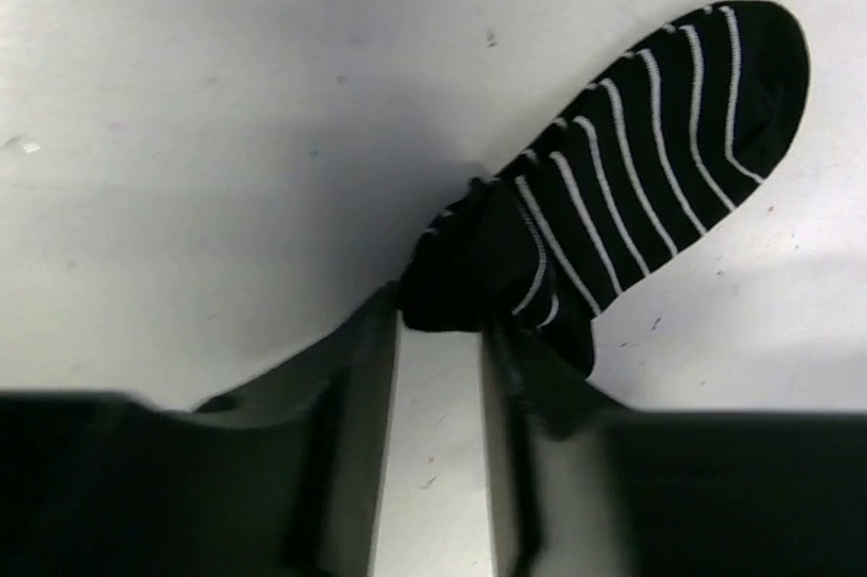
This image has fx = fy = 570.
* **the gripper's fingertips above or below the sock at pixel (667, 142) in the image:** below
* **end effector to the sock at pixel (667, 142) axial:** 4.2 centimetres
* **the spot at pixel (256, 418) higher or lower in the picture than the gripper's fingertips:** lower
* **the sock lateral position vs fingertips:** right by 6.4 centimetres
